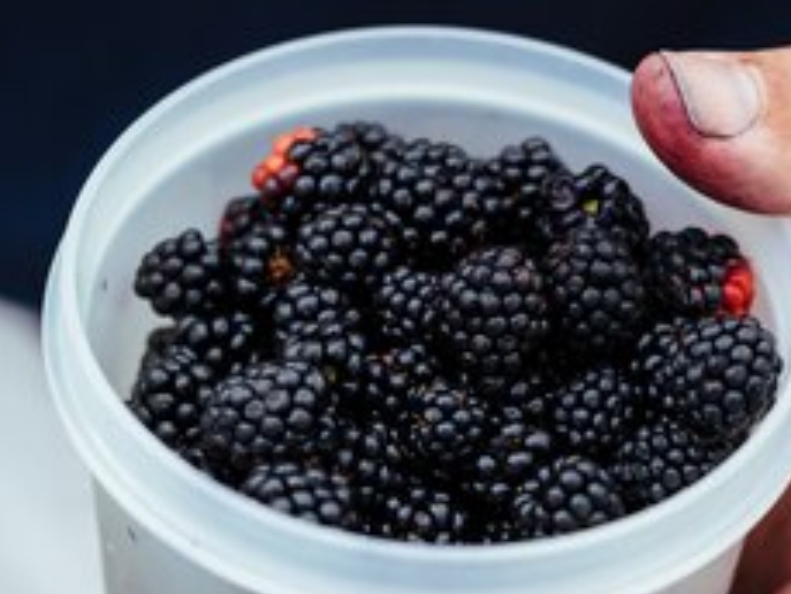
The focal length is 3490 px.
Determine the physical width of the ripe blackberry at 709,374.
Approximately 2.1 centimetres.
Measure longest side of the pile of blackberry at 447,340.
Approximately 9.3 centimetres.
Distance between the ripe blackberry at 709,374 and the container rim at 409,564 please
Approximately 5.5 centimetres.
